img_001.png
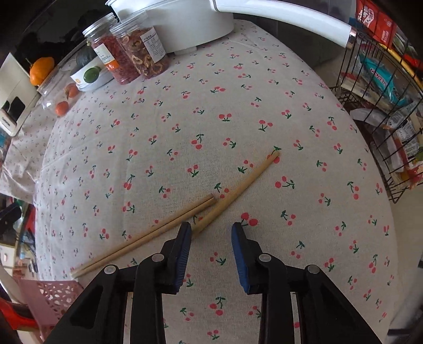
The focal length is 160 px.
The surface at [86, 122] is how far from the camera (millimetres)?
Approximately 213 mm

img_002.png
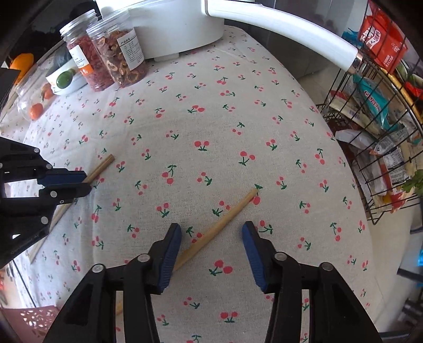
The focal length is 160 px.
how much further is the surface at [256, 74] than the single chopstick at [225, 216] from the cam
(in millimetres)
Approximately 60 mm

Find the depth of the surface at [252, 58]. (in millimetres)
Approximately 199 mm

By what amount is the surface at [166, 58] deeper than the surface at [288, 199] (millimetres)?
Approximately 69 mm

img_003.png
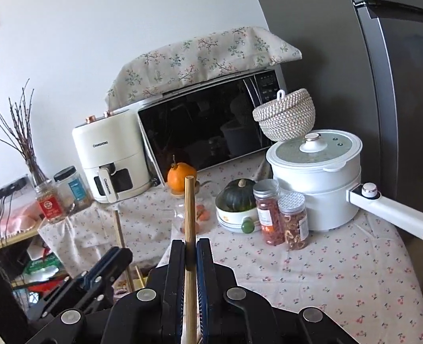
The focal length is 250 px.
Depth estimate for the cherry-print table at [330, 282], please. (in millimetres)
Approximately 394 mm

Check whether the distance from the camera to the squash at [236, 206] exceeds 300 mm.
Yes

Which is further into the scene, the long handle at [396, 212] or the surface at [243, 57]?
The surface at [243, 57]

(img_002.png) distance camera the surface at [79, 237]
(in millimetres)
Approximately 119 mm

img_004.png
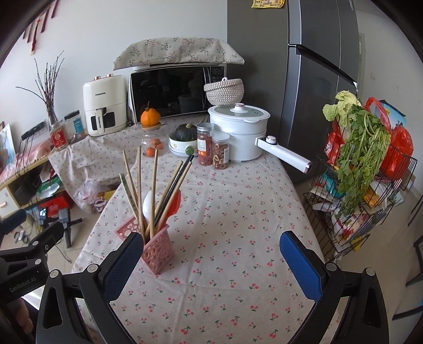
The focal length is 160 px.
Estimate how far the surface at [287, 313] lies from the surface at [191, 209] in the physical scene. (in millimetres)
Approximately 339 mm

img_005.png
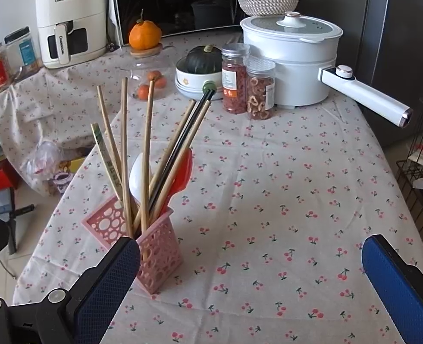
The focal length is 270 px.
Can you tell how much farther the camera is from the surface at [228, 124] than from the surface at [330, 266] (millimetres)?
Approximately 248 mm

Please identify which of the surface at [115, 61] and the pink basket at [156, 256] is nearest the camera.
The pink basket at [156, 256]

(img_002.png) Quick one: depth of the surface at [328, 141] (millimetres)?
Approximately 145 mm

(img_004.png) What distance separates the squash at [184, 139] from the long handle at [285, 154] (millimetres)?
Approximately 372 mm

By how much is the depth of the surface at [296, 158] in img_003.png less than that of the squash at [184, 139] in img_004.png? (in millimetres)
80 mm

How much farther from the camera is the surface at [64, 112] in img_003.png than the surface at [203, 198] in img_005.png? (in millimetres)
491 mm

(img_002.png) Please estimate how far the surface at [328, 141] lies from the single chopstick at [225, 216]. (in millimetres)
Approximately 142 mm

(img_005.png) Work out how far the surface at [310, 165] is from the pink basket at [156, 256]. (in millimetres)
Approximately 300 mm

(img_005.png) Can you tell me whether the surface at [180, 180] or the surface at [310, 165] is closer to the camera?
The surface at [180, 180]

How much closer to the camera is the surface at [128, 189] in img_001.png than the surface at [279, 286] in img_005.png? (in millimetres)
133 mm

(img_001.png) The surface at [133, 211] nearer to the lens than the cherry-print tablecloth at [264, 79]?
Yes

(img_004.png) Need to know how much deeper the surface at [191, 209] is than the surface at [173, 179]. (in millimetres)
Approximately 188 mm

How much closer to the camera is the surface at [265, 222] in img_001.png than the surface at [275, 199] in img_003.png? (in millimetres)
378 mm

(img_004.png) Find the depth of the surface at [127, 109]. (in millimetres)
Approximately 684 mm

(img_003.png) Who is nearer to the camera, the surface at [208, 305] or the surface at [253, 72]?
The surface at [208, 305]

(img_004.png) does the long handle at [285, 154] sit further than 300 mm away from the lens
Yes

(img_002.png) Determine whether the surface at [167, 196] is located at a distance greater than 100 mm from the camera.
Yes

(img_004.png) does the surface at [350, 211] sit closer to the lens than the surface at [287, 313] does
No

